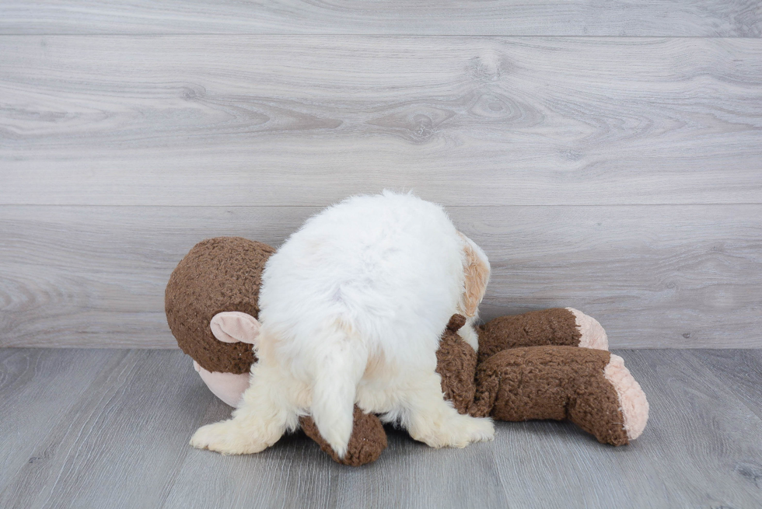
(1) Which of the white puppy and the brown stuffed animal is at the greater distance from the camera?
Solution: The brown stuffed animal.
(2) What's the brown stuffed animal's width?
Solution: 15.6 cm.
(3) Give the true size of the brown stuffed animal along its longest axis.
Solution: 45.9 cm.
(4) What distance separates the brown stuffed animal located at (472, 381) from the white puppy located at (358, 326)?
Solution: 16.6 cm.
